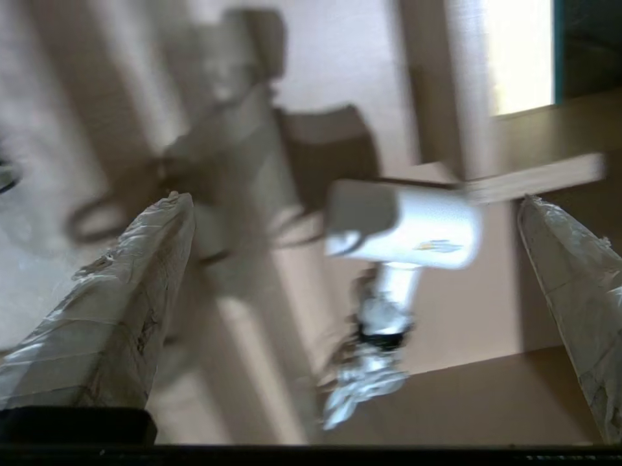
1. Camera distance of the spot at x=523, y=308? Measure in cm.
42.8 centimetres
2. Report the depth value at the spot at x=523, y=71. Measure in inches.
13.0 inches
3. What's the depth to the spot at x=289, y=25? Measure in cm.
30.9 centimetres
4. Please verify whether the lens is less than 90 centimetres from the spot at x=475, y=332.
yes
